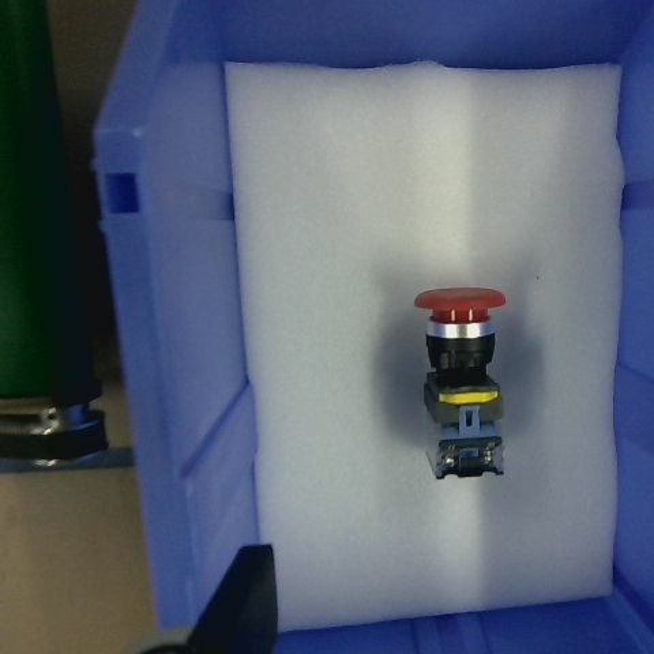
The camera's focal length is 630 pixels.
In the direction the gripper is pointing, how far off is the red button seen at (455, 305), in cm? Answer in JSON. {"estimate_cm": 11.2}
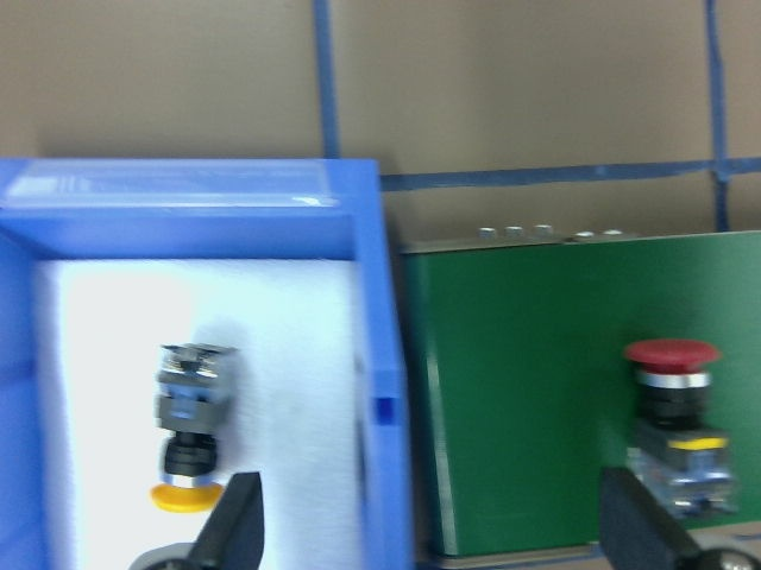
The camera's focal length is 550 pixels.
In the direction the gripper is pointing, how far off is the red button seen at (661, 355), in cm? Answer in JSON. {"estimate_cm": 10.5}
